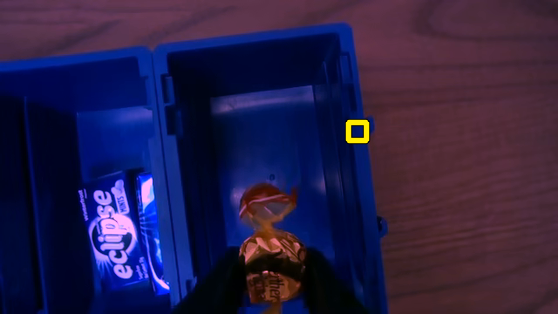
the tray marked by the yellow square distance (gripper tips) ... 7.2 centimetres
